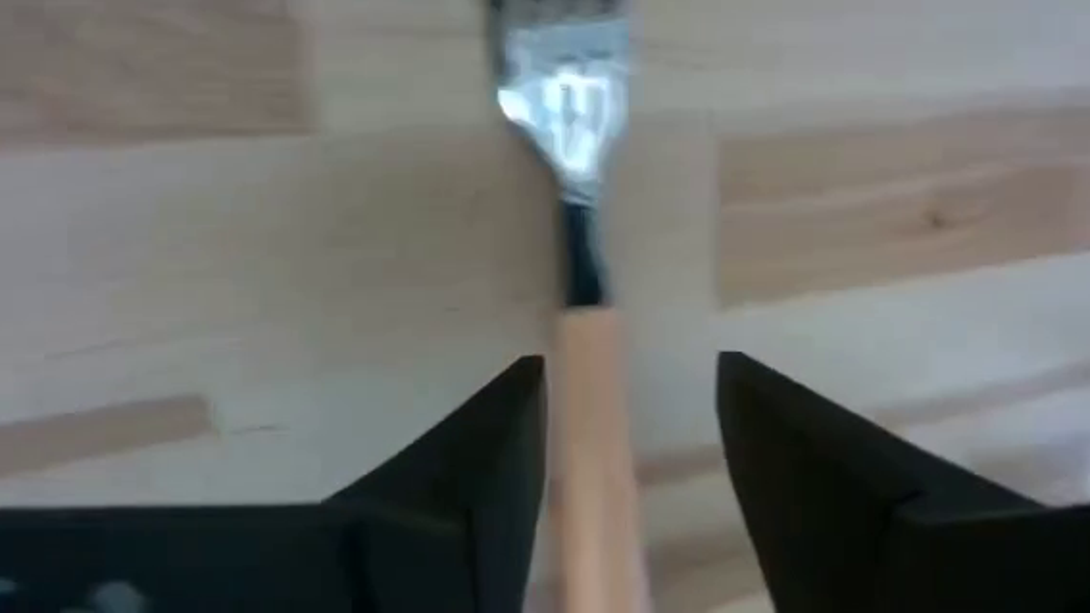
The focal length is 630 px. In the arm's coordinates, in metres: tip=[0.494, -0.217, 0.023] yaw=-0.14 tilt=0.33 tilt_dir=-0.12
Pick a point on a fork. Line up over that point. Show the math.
Fork: pixel (571, 210)
Spot straight below the gripper: (630, 383)
Error right in the image ~ -0.007 m
Error up in the image ~ 0.029 m
Image right, in the arm's axes = (cos(yaw), sin(yaw)) = (cos(-0.14), sin(-0.14)) = (0.990, -0.140)
Image up, in the arm's axes = (-sin(yaw), cos(yaw)) = (0.140, 0.990)
Move = error right * image right + error up * image up = -0.007 * (0.990, -0.140) + 0.029 * (0.140, 0.990) = (-0.003, 0.030) m
New position = tip + move = (0.494, -0.217) + (-0.003, 0.030) = (0.491, -0.187) m
Length of the move = sqrt((-0.003)**2 + 0.030**2) = 0.030 m
Lined up to begin with (within 0.02 m)? 0.030 >= 0.02, so no
